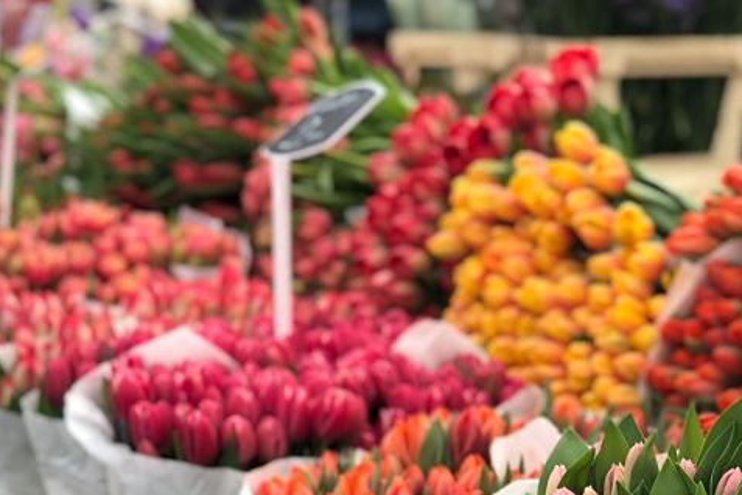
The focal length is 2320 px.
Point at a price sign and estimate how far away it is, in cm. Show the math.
Position in the image: (297, 148)
Endpoints: (276, 335), (335, 92)
Apparent size = √((335 - 276)² + (335 - 92)²) = 250 px
True size ≈ 25.5 cm
Depth = focal length × true size / apparent size = 2320 × 25.5 / 250 = 236.6 cm
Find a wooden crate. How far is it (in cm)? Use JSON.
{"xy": [615, 70], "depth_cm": 332.5}
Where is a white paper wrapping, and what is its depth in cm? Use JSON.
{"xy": [162, 486], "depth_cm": 204.0}
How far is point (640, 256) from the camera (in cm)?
235.6
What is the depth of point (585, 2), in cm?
333.8
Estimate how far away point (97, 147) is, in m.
3.277
